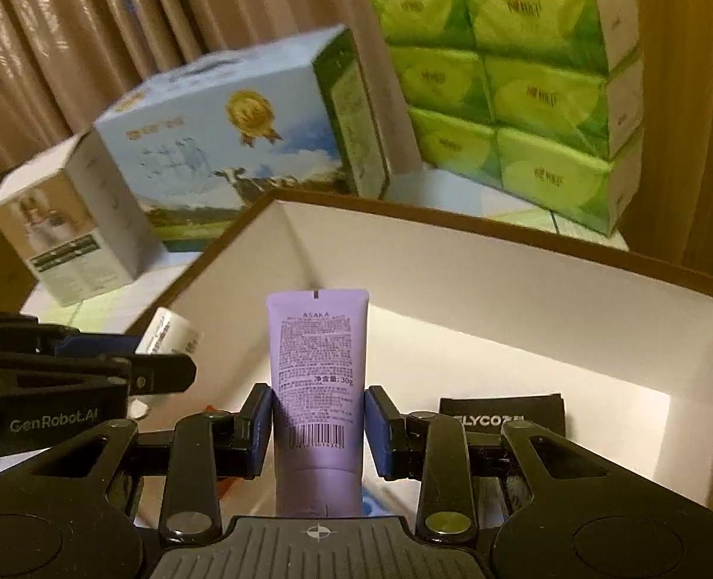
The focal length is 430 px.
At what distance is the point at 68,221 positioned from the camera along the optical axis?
1.421 feet

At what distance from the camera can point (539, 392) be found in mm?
296

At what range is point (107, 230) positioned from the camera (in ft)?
1.539

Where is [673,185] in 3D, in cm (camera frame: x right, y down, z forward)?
(47.7, -15.3, 52.3)

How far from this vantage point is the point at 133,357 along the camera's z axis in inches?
6.33

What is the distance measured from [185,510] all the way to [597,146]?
0.388 meters

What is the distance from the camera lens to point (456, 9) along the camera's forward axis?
334mm

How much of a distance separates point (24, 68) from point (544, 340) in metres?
1.638

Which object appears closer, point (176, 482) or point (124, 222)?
point (176, 482)

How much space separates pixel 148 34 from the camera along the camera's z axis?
3.387ft

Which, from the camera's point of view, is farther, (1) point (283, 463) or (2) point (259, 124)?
(2) point (259, 124)

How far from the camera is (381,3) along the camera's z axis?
0.395 metres

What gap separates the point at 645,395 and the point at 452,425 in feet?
0.856

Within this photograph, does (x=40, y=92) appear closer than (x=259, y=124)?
No

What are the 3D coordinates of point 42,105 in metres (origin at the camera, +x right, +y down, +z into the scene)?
(-1.054, -0.636, 1.130)

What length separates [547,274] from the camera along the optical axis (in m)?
0.257

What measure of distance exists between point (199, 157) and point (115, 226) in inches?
6.70

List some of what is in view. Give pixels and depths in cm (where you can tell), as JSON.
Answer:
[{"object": "box", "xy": [497, 259], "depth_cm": 27.4}, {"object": "purple tube", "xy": [318, 366], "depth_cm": 14.5}, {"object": "white bottle", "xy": [170, 333], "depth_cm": 19.8}, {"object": "black packet", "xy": [500, 413]}]
